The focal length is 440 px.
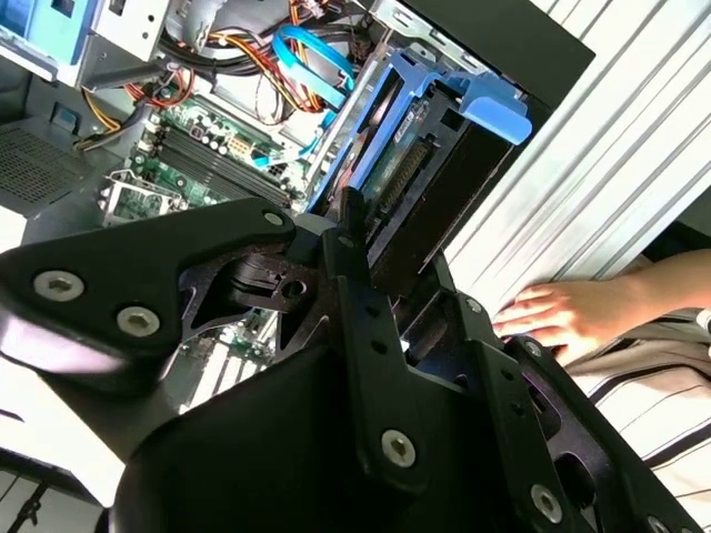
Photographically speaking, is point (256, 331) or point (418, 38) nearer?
point (418, 38)

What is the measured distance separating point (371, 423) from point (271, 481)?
0.017m

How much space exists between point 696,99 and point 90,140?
572 millimetres

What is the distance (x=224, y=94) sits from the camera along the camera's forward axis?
40.6 cm

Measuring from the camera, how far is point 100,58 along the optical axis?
0.895 ft

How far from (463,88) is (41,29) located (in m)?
0.246

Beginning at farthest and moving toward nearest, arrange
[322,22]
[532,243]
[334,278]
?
[532,243]
[322,22]
[334,278]

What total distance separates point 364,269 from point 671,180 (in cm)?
48.0

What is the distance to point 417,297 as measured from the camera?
0.137 m

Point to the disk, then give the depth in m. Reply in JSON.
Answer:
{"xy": [406, 150], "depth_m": 0.135}

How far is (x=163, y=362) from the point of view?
0.068 m

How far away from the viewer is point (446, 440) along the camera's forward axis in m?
0.079

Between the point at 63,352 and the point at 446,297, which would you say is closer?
the point at 63,352

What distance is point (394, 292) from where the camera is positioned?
0.452 ft

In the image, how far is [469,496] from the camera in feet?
0.232

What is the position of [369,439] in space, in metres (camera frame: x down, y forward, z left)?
(0.026, 0.065, -0.002)

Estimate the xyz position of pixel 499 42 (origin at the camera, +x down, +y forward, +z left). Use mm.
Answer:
(-122, 240, -80)

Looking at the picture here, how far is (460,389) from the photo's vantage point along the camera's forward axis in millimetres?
93
